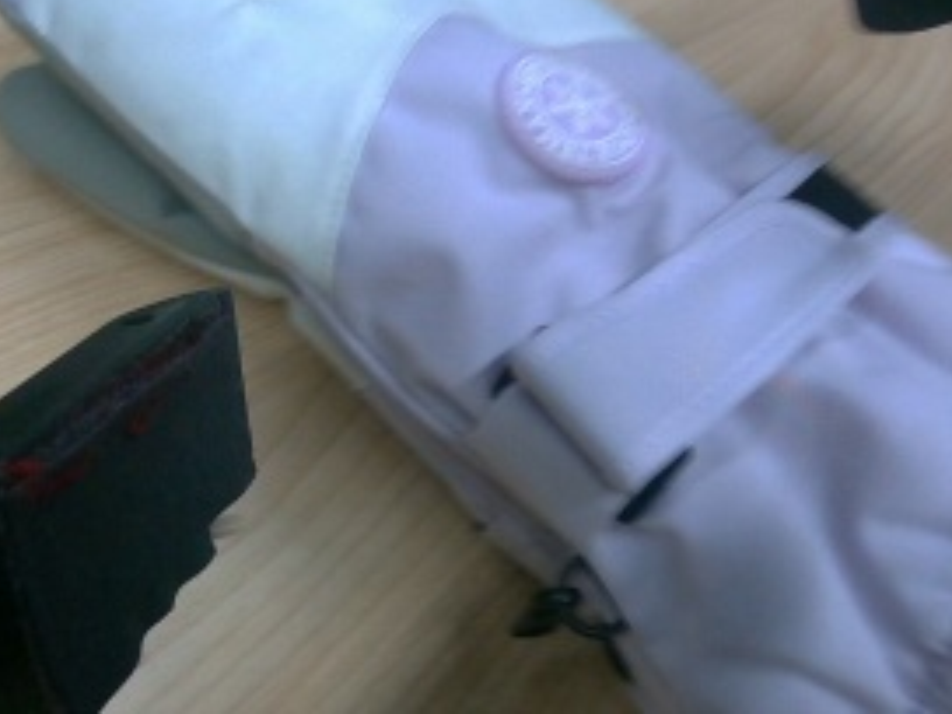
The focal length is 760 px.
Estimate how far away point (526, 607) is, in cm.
16.1
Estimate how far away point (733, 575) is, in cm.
11.5
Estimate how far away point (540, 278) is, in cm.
12.9
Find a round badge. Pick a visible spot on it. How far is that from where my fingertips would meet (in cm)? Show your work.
Where the fingertips would meet: pixel (611, 345), depth: about 11.4 cm
Round badge: pixel (575, 124), depth: about 13.9 cm
Ahead = object depth - fingertip depth = 13.9 - 11.4 = 2.5 cm
Right of the fingertips: about -0.4 cm
Down from the fingertips: about -3.8 cm
Total distance = sqrt(ahead^2 + right^2 + down^2) = sqrt(2.5^2 + (-0.4)^2 + (-3.8)^2) = 4.6 cm
